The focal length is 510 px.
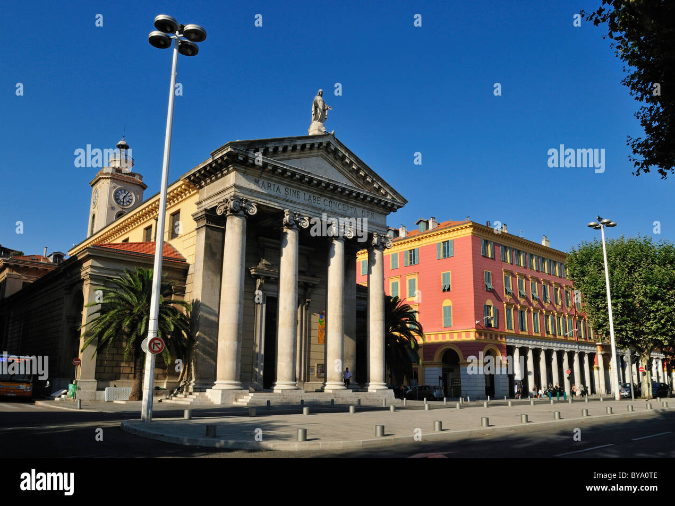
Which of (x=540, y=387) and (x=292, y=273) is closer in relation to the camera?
(x=292, y=273)

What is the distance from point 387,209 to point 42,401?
22616mm

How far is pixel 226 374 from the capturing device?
2516 centimetres

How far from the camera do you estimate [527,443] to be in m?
12.5

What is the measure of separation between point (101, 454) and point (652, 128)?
15555mm

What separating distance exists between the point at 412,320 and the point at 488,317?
14.2 m

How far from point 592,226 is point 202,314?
28.5 m

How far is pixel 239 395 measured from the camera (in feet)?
81.4

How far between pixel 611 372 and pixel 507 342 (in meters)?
25.0

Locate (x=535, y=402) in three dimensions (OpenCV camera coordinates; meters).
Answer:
(14.49, 10.98, 37.68)

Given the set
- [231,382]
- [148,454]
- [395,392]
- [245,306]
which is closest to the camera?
[148,454]

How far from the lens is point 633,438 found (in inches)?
559

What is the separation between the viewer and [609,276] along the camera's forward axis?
44.2 metres

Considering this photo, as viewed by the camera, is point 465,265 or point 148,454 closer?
point 148,454

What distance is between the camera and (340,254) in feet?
100

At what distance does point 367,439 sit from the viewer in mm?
12428

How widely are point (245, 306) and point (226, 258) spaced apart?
492 centimetres

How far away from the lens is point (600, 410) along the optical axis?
85.3 ft

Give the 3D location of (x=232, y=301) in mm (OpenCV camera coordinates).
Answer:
(-5200, 2428, 25592)

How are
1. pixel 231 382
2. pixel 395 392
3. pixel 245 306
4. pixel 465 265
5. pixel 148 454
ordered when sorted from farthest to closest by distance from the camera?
pixel 465 265 → pixel 395 392 → pixel 245 306 → pixel 231 382 → pixel 148 454

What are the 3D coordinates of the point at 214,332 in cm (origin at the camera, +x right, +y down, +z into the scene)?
(-654, 422, 2747)

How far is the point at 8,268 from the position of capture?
5794 cm
